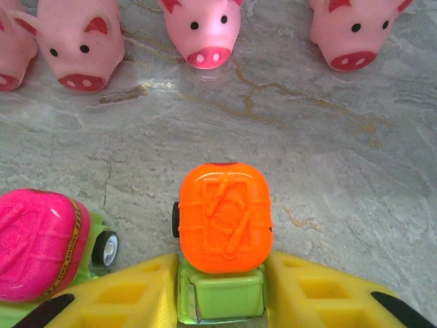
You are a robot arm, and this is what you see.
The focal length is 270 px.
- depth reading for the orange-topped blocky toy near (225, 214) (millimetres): 69
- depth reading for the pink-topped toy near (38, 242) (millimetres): 69
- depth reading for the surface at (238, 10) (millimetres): 103
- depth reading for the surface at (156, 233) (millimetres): 102
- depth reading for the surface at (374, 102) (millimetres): 114
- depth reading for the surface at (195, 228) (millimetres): 68
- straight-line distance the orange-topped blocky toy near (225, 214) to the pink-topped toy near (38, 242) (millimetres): 49
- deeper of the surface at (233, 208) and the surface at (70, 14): surface at (70, 14)
